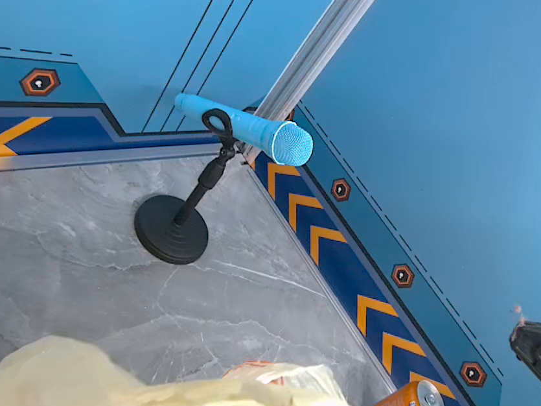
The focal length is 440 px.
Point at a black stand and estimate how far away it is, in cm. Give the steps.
Position in the image: (172, 230)
Edge pixels: (153, 255), (234, 138)
Size in the image = √((234 − 153)² + (255 − 138)²) = 142 px
Physical size ≈ 20.2 cm
Depth = focal length × physical size ÷ size in the image = 440 × 20.2 ÷ 142 = 62.6 cm
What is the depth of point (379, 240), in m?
0.86
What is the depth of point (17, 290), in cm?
49.0
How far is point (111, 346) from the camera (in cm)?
51.9
